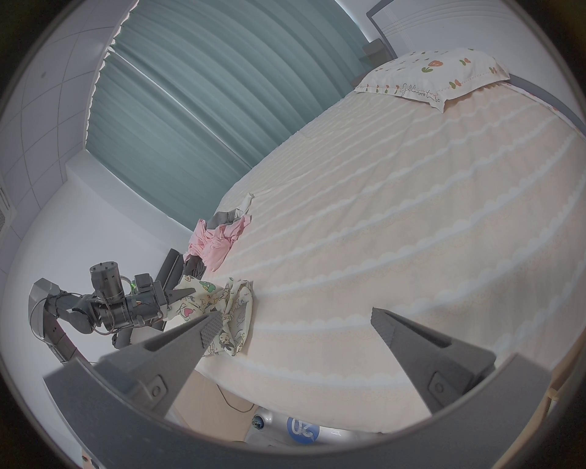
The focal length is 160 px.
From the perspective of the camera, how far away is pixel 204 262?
622 mm

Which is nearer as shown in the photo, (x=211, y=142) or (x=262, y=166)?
(x=262, y=166)

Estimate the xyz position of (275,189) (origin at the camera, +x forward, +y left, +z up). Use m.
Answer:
(0.643, 0.073, 0.191)

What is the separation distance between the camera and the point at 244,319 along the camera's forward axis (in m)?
0.31

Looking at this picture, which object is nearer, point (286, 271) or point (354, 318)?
point (354, 318)

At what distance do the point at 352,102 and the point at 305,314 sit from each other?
1.01 meters

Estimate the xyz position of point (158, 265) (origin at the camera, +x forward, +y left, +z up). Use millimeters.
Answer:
(1908, 2017, -458)

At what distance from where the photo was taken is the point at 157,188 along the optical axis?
1787mm

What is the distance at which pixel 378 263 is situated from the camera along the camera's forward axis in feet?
0.69

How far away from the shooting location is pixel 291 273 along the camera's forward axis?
31.8 centimetres

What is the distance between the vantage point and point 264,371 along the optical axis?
0.722 ft

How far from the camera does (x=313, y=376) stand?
0.17 meters

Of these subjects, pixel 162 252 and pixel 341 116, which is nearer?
pixel 341 116

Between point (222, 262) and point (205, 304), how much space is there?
311mm

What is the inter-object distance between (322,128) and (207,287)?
0.87m

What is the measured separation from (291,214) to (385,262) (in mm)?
289

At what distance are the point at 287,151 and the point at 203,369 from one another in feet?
3.55

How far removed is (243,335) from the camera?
0.28m

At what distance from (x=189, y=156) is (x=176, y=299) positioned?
6.157 feet

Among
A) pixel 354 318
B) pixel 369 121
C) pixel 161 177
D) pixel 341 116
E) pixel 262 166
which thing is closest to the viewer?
pixel 354 318

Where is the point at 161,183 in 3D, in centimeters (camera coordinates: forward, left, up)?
(174.1, 182.8, 71.7)

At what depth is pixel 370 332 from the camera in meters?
0.17

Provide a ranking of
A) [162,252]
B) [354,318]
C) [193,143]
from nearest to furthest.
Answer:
[354,318], [193,143], [162,252]
